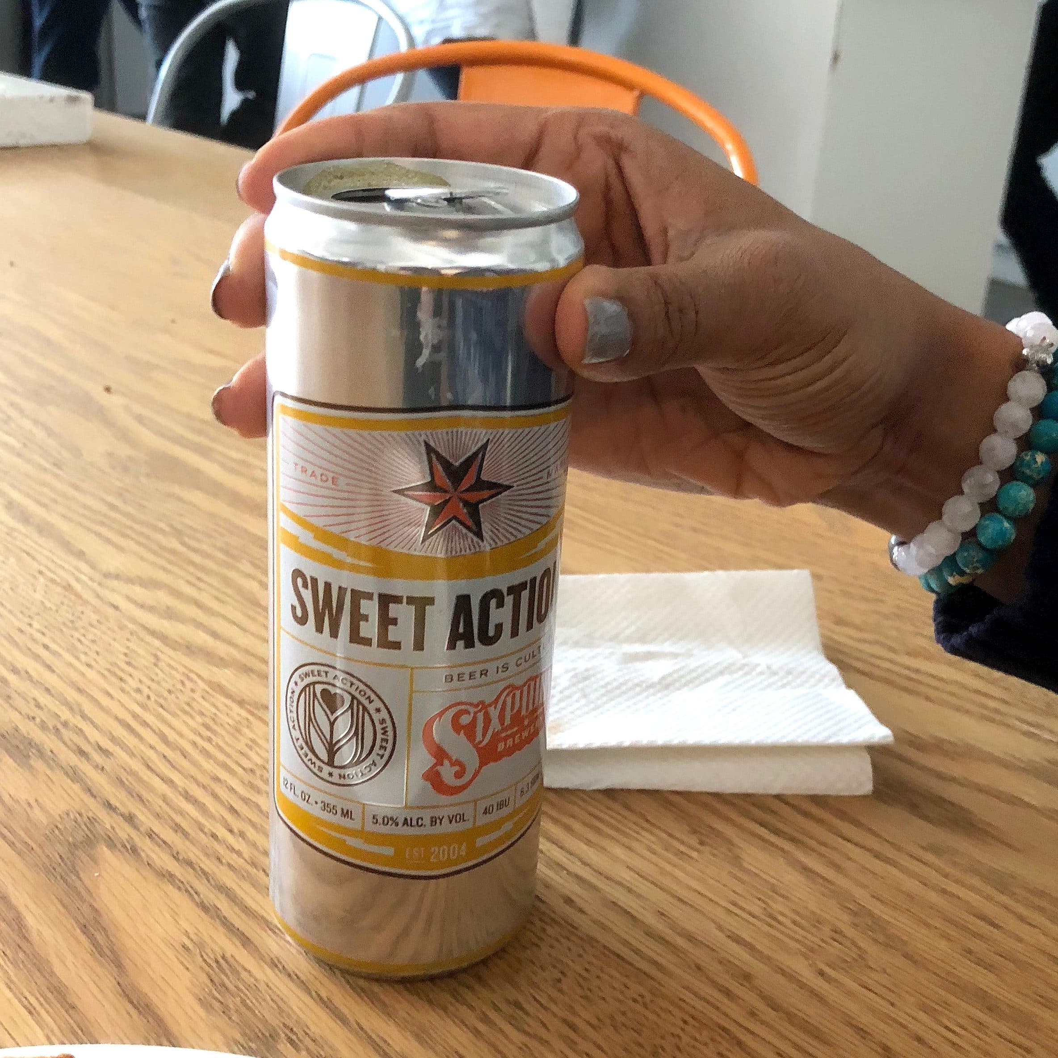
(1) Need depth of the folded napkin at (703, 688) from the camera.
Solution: Somewhere near 41.6cm.
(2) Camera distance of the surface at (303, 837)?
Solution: Roughly 33.4cm.
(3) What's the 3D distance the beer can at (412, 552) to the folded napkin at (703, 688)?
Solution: Straight line: 12.7cm.
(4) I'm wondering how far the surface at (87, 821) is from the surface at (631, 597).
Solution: Straight line: 15.4cm.
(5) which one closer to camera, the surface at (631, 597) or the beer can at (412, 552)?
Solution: The beer can at (412, 552) is closer to the camera.
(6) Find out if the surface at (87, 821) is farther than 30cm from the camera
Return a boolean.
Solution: True
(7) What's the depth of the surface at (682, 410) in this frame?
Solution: 47.5cm.
